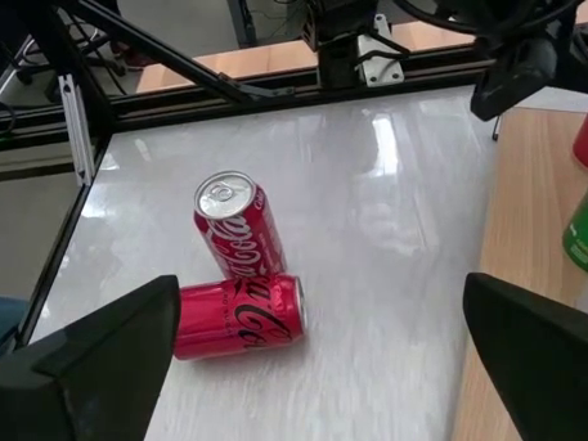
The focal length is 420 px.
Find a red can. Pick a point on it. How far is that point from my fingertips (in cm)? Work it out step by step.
Where the fingertips would meet: at (322, 303), depth ≈ 10.9 cm
Red can: at (230, 216), depth ≈ 32.9 cm
Ahead = object depth − fingertip depth = 32.9 − 10.9 = 22.0 cm
Right of the fingertips ≈ -5.0 cm
Down from the fingertips ≈ -3.0 cm
Total distance = √(ahead² + right² + down²) = √(22.0² + (-5.0)² + (-3.0)²) = 22.8 cm
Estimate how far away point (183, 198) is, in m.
0.539
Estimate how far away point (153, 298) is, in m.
0.091
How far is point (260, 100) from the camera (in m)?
0.599
